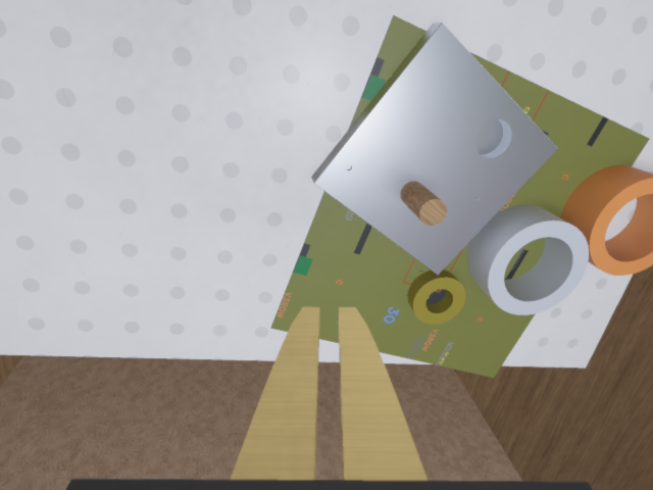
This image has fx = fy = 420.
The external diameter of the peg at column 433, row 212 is 1.0 inches.
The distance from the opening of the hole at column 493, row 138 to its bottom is 0.6 inches.
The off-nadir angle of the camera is 27 deg.
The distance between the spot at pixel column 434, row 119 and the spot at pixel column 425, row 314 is 8.5 inches.
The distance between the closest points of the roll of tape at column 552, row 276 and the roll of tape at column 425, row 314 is 0.6 inches.
